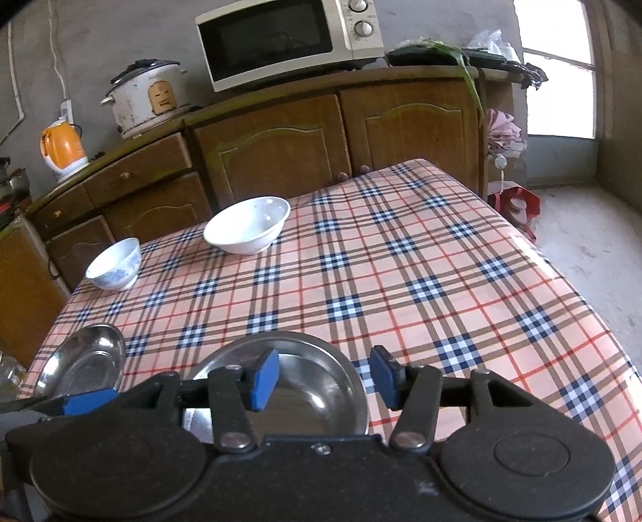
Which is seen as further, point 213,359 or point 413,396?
point 213,359

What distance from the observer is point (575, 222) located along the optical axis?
3.542 feet

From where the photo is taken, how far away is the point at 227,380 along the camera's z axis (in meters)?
0.086

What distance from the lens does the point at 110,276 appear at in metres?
0.435

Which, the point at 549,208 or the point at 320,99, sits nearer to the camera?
the point at 320,99

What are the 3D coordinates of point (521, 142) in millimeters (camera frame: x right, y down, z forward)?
(693, -483, 788)

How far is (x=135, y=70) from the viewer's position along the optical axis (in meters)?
0.625

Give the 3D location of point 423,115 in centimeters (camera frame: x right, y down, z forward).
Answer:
(25.8, -42.0, 64.7)

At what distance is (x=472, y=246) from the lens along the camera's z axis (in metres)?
0.386

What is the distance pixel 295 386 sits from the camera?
0.264 meters

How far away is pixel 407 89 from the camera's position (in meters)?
0.606

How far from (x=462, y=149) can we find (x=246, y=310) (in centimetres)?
70.2

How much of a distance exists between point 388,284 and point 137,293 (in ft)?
1.426

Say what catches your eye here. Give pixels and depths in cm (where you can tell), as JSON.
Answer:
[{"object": "rice cooker", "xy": [148, 96], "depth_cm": 67.9}, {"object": "microwave", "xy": [289, 36], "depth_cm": 57.1}, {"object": "orange kettle", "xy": [64, 148]}, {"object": "steel plate", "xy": [86, 361], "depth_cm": 35.3}]

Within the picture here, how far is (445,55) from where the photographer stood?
1.794ft

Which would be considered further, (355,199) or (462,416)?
(355,199)

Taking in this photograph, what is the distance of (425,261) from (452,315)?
104mm
